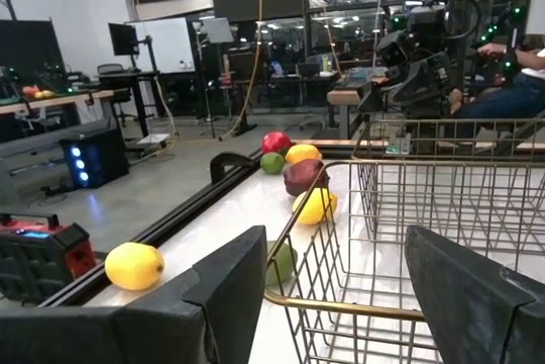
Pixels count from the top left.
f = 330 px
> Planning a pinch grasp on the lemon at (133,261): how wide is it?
~6.2 centimetres
